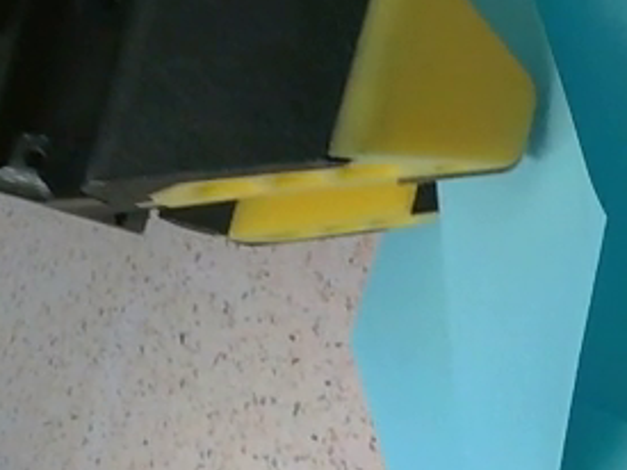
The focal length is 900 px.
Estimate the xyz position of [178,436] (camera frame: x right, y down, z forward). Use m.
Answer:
(-0.045, 0.069, 0.309)

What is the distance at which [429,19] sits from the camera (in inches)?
5.42

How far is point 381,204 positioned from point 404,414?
5.9 cm

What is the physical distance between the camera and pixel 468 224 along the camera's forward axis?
0.574 ft

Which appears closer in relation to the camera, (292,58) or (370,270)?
(292,58)

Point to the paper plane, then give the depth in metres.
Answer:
[518,375], 0.160 metres

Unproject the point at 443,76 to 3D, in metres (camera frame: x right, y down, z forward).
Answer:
(0.020, -0.024, 0.140)

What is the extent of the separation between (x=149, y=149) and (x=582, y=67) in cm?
10.8

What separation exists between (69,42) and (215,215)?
0.059 meters

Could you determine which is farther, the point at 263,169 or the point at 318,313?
the point at 318,313

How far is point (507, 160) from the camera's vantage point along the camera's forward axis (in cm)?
15.1

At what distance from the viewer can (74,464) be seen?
1.198 ft

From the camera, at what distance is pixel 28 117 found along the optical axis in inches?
5.77

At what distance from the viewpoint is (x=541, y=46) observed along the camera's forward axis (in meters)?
0.162

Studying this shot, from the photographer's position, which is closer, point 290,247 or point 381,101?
point 381,101

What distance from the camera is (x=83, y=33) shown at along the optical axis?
14.4cm

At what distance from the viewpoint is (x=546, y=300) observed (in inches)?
6.08

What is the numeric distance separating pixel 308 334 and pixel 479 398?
0.330 feet
